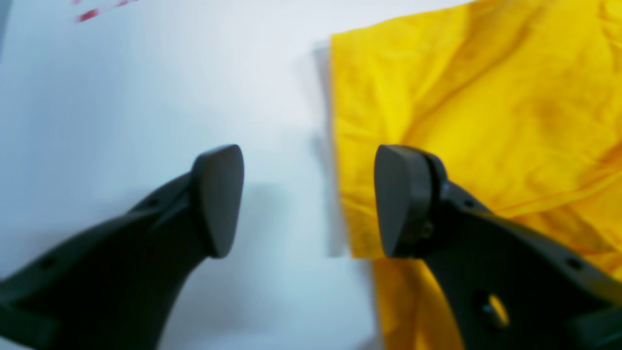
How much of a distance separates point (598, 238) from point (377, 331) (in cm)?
12.6

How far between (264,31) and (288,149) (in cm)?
9.0

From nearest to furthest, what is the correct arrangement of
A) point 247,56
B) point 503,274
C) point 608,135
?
point 503,274 → point 608,135 → point 247,56

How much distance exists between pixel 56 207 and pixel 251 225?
196 millimetres

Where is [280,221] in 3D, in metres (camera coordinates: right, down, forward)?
(-0.024, 0.030, 0.178)

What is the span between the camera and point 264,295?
178 mm

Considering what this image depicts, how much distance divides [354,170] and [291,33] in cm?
10.7

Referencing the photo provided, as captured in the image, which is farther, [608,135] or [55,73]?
[55,73]

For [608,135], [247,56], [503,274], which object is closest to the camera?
[503,274]

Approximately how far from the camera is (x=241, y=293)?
18.3 cm

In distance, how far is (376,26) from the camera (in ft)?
0.555

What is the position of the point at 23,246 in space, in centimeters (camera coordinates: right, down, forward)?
(-27.7, 6.5, 24.4)

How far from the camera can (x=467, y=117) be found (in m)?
0.155

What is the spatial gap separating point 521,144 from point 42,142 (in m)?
0.387

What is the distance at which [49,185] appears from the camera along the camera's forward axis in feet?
0.783

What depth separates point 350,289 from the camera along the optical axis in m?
0.164

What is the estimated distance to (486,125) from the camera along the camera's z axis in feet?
0.504

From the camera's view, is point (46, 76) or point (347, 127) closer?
point (347, 127)

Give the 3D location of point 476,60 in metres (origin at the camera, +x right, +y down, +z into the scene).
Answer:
(0.096, -0.070, 0.157)

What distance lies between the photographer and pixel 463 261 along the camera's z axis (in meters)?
0.073

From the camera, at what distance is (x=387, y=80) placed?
0.166 meters

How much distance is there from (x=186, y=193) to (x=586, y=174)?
0.193 m

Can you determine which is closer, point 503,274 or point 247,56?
point 503,274
